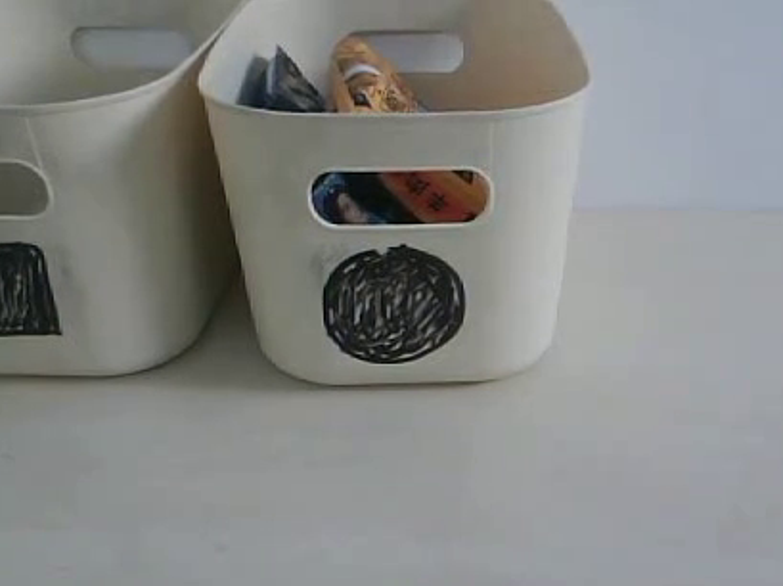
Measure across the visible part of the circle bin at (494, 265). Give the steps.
True size ~ 15.9 cm
Opposite edges: (226, 191), (573, 191)
Size in the image = 573 - 226 = 347 px
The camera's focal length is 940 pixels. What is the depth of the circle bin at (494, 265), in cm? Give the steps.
Distance = focal length * true size / size in the image = 940 * 15.9 / 347 = 43.1 cm
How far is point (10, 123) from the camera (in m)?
0.39
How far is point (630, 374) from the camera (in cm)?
49.9
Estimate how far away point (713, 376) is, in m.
0.50
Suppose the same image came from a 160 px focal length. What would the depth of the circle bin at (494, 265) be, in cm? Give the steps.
Distance = focal length * true size / size in the image = 160 * 15.9 / 347 = 7.3 cm
